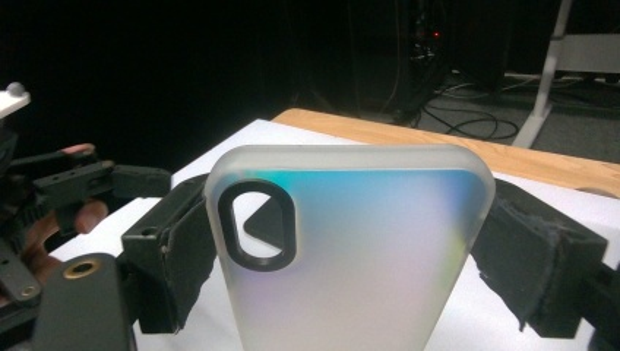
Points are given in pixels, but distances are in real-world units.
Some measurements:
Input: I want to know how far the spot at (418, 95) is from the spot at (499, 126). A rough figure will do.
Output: 0.4 meters
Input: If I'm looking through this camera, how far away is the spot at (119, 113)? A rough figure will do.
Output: 0.9 meters
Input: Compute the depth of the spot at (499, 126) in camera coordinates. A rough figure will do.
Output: 1.5 meters
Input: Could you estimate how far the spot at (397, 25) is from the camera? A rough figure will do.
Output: 1.3 meters
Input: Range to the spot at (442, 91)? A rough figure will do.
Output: 1.9 meters
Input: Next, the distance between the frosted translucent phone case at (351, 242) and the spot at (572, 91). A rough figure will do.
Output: 2.1 meters
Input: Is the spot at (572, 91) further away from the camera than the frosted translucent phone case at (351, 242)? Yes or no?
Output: Yes
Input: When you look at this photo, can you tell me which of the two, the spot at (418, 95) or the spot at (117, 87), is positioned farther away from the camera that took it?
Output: The spot at (418, 95)
